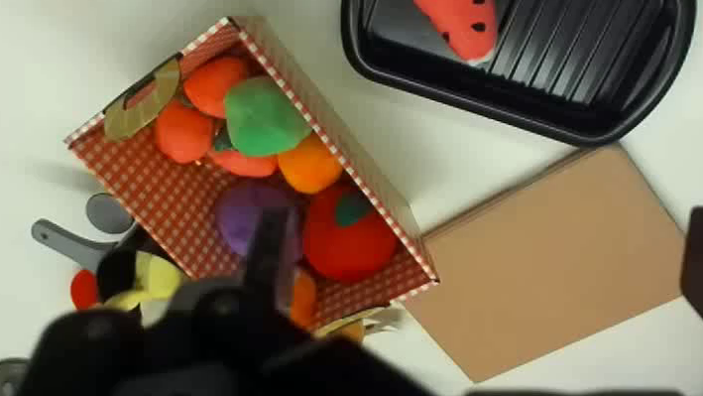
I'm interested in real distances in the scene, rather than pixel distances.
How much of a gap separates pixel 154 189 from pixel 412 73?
23.6cm

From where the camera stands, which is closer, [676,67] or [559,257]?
[676,67]

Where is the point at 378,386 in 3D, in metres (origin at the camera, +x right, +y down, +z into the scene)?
(0.003, 0.023, 0.092)

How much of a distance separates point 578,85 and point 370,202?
0.193m

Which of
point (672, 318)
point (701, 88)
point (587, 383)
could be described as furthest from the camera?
point (587, 383)

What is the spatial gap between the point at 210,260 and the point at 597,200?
33.6 cm

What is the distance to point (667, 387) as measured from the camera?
0.748m

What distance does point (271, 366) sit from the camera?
0.096 m

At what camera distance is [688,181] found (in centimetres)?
61.8

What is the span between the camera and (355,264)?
0.603 meters

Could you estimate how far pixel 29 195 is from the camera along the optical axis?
2.366ft

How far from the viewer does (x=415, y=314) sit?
2.375 feet

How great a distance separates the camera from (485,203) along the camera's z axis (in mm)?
656

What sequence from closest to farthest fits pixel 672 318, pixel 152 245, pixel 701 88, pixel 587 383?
pixel 701 88 → pixel 152 245 → pixel 672 318 → pixel 587 383

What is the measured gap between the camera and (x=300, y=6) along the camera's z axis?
57.8cm

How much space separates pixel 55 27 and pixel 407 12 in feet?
0.996

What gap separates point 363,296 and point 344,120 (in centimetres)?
15.1

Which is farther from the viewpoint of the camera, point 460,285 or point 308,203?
point 460,285

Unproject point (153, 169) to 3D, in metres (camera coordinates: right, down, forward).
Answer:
(-0.168, -0.025, 0.615)

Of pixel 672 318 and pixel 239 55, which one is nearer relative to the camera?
pixel 239 55

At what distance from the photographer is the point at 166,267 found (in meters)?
0.642

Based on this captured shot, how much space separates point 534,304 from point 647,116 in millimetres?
210

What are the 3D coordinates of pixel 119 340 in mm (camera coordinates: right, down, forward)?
(-34, 21, 107)
